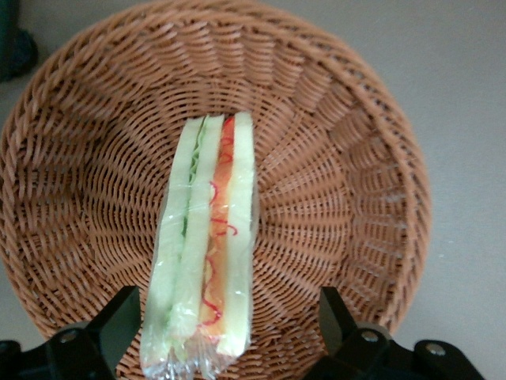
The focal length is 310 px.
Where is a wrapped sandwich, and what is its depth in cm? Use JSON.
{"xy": [206, 245], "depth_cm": 15.5}
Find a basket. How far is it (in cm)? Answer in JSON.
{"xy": [348, 190], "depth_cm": 23.9}
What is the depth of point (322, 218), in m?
0.240
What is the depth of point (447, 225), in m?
0.255
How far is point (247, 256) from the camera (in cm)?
15.9
